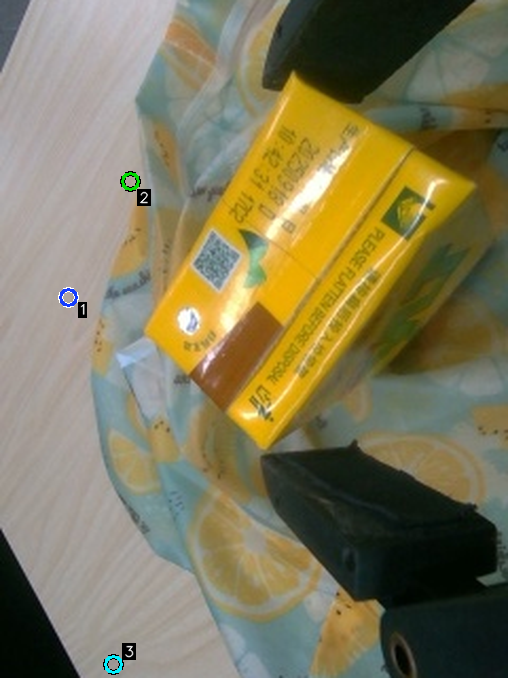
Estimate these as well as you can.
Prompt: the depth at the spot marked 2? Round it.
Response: around 25 centimeters

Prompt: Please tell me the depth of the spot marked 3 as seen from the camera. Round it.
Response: around 29 centimeters

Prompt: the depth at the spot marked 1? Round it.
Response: around 28 centimeters

